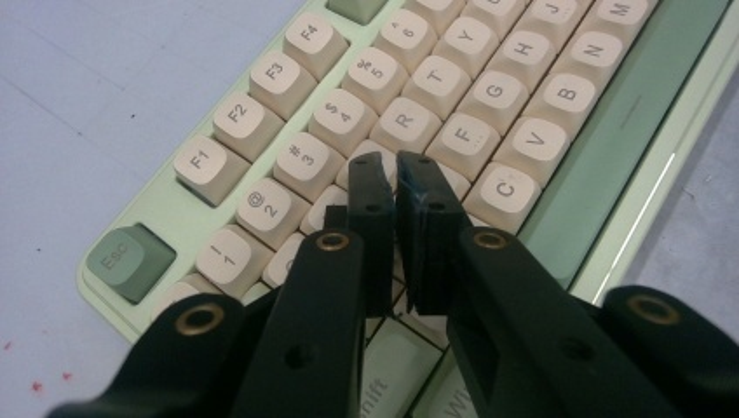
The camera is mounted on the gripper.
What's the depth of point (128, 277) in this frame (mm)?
~110 mm

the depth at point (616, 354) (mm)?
~50 mm

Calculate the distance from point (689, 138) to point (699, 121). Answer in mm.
~7 mm

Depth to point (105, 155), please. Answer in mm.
~176 mm

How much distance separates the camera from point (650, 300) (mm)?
~63 mm

